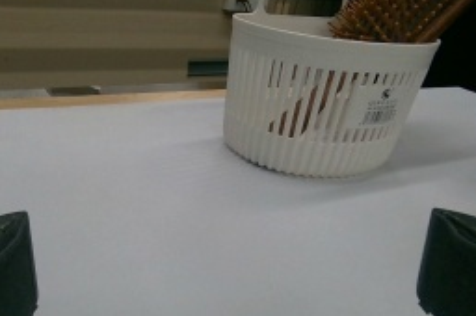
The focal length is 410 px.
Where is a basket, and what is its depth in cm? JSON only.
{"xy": [311, 118], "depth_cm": 27.9}
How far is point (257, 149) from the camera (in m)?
0.309
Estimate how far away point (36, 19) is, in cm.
124.6
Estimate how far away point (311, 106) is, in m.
0.275
